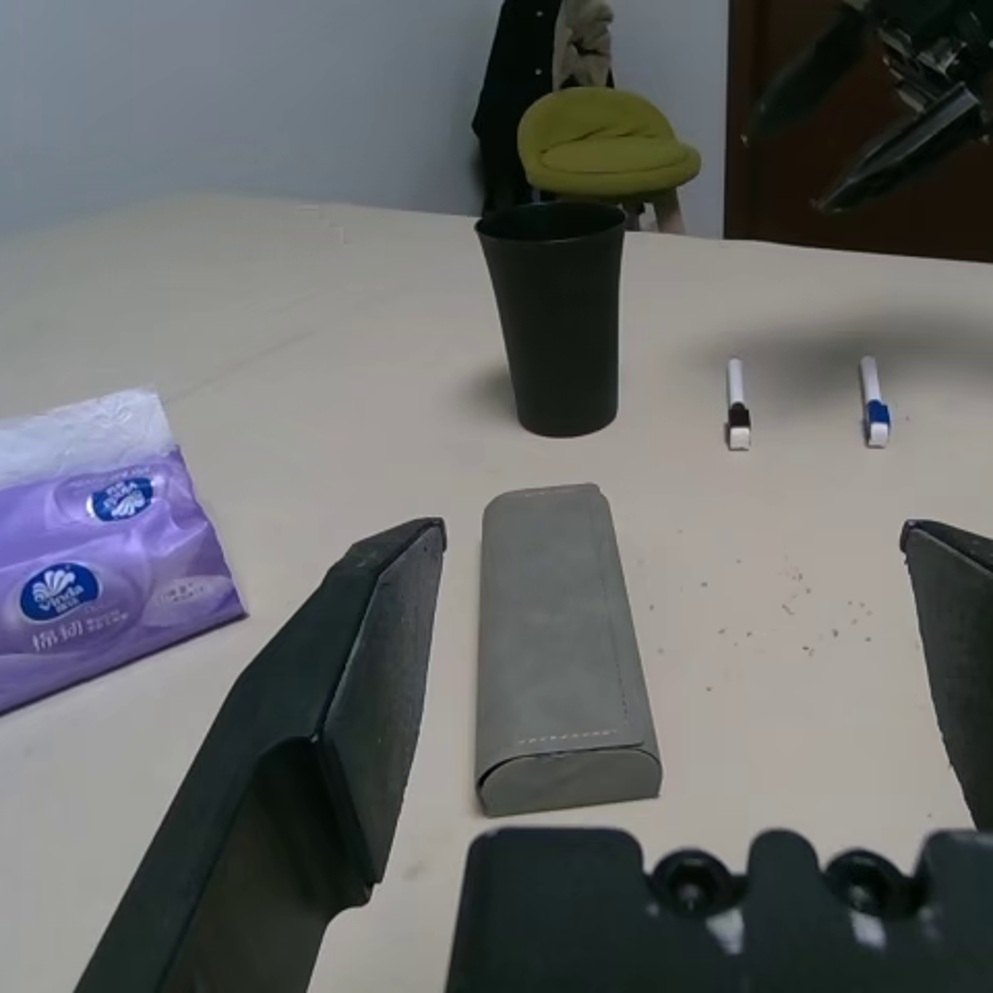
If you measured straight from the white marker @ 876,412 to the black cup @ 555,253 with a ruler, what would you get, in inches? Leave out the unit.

7.8

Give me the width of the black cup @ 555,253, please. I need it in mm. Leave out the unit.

63

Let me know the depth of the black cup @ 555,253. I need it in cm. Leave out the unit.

40.0

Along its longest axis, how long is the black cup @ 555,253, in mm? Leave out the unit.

133

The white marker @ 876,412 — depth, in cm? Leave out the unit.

45.4

